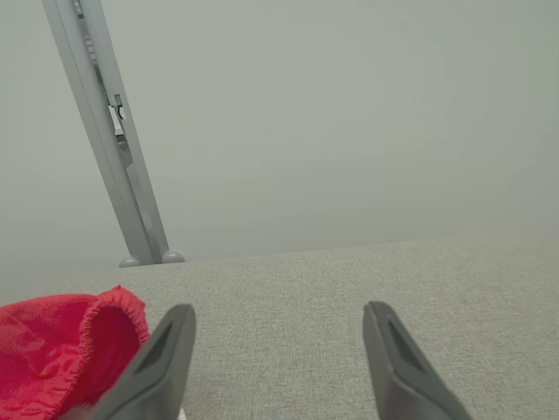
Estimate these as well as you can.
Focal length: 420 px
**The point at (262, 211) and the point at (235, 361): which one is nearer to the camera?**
point at (235, 361)

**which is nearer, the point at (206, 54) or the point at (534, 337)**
point at (534, 337)

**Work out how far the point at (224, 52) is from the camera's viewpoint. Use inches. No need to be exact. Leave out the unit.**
24

